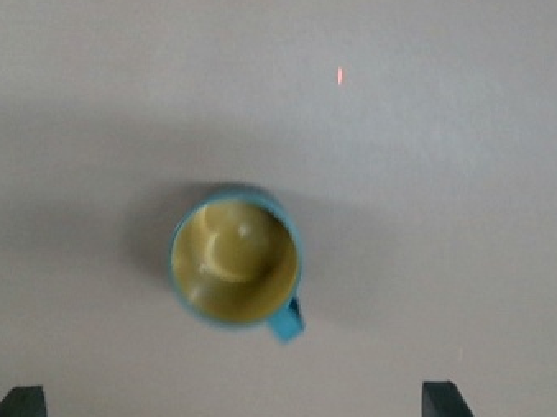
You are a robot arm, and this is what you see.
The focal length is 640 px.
### The cup at pixel x=235, y=261 is how far from the camera, in cm?
47.2

### Please tell me the depth of the point at x=493, y=217 as seen from the camera. Report lengths in cm.
47.6

### In this picture, how far from the camera is the point at x=206, y=252, in cm?
47.0

### Estimate the distance between the camera and the point at x=294, y=253. Report lengths in cm.
44.7

### Say the depth of the point at x=148, y=120. Report lengths in cm.
46.4

### So how far away from us is the point at x=12, y=41 in this picture, in cm?
45.5

### What's the depth of the point at x=483, y=294 in this frame, in cm?
48.3

### What depth does the camera see the point at x=242, y=370 at, in cm?
48.8

